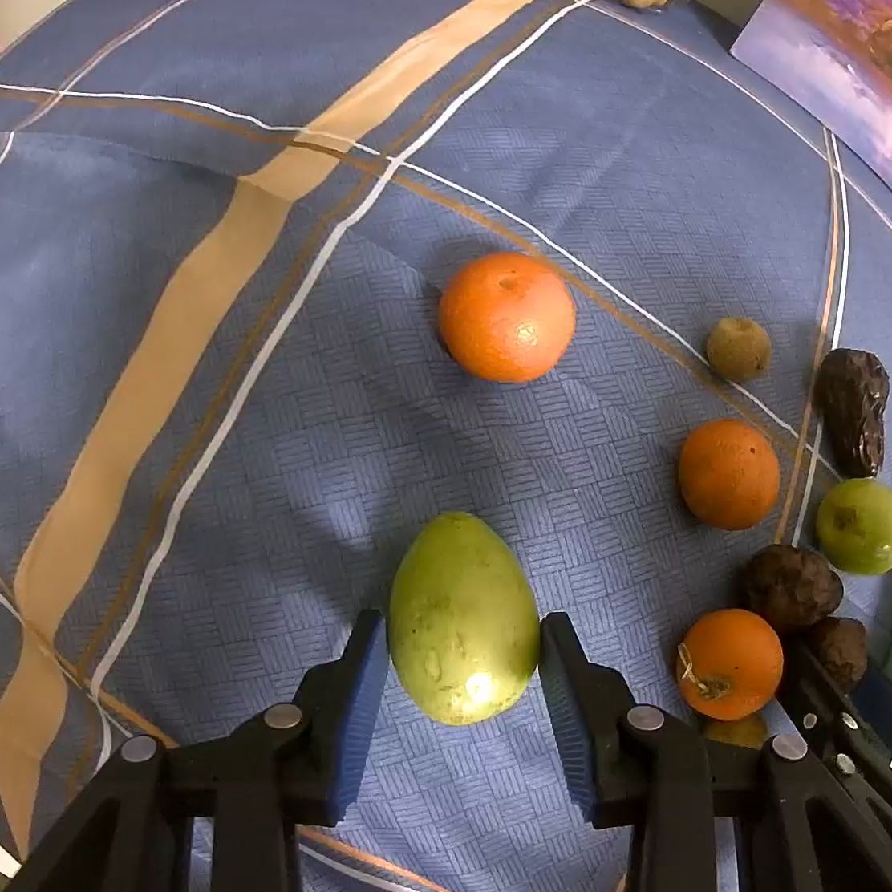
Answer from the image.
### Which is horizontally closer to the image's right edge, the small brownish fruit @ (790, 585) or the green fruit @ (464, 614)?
the small brownish fruit

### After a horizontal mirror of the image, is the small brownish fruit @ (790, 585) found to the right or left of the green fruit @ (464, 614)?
left

